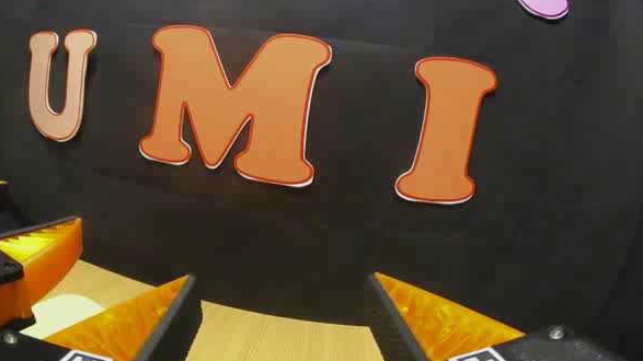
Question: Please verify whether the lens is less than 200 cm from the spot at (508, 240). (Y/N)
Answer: Y

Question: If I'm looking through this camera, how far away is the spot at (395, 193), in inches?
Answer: 25.5 in

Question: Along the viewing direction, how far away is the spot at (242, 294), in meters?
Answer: 0.732 m

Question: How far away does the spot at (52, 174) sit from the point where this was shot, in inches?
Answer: 27.1 in

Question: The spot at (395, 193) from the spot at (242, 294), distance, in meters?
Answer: 0.411 m

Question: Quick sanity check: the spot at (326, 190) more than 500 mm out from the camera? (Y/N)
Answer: Y

